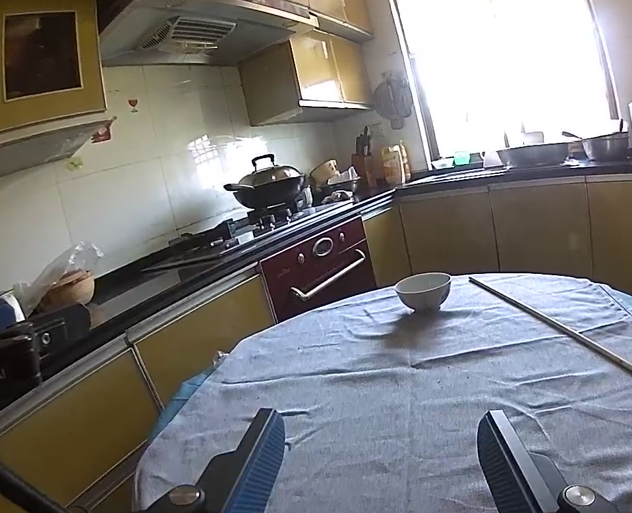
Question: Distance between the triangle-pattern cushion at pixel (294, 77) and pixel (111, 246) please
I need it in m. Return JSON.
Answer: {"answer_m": null}

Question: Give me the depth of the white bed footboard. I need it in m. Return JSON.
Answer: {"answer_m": null}

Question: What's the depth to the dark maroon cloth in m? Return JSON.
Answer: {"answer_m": null}

